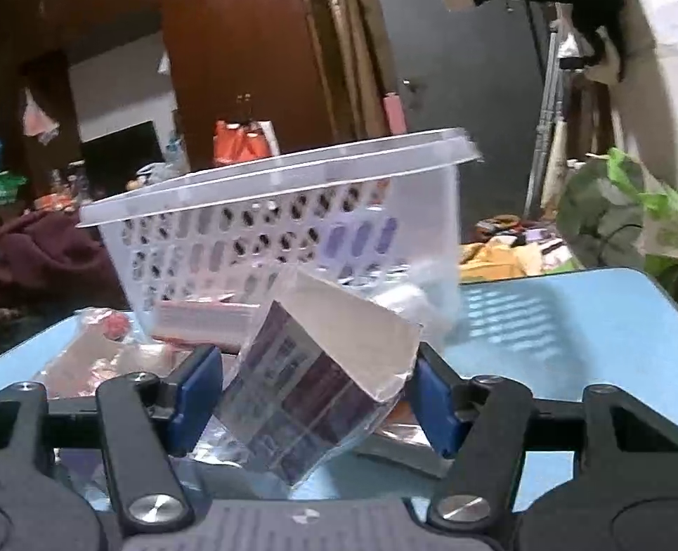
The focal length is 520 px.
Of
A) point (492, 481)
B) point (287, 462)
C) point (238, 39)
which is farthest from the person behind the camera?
point (238, 39)

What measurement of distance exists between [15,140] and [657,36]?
11.144ft

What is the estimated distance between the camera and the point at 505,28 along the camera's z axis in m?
2.39

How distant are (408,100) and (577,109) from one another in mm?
1166

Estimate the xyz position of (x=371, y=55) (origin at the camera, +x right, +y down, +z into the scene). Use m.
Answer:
(0.183, -1.178, 2.648)

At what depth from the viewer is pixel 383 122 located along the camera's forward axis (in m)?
2.71

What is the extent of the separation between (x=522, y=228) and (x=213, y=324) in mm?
1517

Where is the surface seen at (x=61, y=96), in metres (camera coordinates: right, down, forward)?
(-1.902, -1.201, 3.078)

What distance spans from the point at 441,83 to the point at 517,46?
458mm

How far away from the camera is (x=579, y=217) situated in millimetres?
905

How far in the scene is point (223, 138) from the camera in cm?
246.4

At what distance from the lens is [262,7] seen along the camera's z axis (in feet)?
7.48

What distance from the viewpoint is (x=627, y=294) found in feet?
1.12

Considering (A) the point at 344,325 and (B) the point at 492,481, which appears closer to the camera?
(B) the point at 492,481

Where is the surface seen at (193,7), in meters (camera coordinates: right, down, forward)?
(-0.736, -1.357, 2.343)

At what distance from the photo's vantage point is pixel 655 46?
0.96m

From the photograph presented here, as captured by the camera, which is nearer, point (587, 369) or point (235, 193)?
point (587, 369)

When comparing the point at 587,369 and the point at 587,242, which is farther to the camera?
the point at 587,242

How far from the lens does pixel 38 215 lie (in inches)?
44.33

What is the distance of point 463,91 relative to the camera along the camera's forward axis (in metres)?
2.53

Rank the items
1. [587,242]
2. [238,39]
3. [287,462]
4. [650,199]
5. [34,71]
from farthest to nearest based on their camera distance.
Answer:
1. [34,71]
2. [238,39]
3. [587,242]
4. [650,199]
5. [287,462]

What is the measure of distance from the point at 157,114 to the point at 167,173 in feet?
1.96

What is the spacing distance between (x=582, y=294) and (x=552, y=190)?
58.64 inches
